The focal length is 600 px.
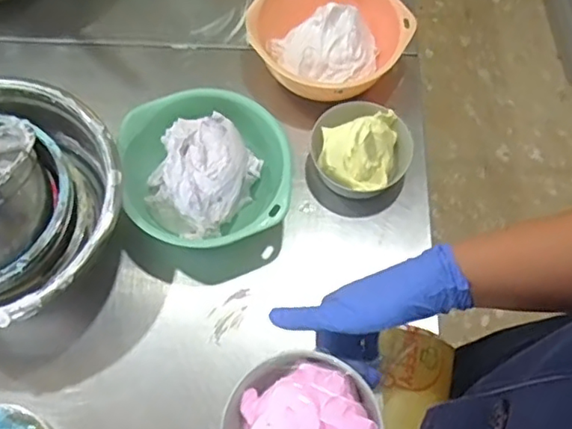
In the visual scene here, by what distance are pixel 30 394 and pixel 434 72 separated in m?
1.346

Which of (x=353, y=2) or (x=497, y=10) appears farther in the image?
(x=497, y=10)

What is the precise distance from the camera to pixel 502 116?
1.613 metres

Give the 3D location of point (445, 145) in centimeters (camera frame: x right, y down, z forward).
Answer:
(40.8, -17.7, 153.9)

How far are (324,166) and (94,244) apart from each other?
0.872 feet

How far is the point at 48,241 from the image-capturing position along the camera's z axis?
57.8 centimetres

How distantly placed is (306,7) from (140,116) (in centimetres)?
27.4

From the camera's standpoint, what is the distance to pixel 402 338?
546mm

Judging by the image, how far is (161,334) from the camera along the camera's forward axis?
637mm

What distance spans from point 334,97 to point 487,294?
35.3 centimetres

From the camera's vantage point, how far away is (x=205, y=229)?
644 mm

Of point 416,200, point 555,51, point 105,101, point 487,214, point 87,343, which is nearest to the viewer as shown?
point 87,343

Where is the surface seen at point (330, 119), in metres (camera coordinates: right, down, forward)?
(0.052, -0.110, 0.701)

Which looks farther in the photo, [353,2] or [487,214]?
[487,214]

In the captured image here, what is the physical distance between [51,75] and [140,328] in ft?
1.316

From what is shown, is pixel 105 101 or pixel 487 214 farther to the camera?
pixel 487 214

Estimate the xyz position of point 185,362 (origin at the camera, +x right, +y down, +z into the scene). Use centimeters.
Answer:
(-10.6, 15.6, 63.0)

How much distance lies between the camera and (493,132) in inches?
62.41

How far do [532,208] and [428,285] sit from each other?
1.178 meters

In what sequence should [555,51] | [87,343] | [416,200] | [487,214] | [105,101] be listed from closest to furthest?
[87,343] → [416,200] → [105,101] → [487,214] → [555,51]

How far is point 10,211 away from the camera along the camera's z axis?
0.565 metres

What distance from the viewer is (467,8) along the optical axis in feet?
5.611

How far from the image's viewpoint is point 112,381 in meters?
0.617
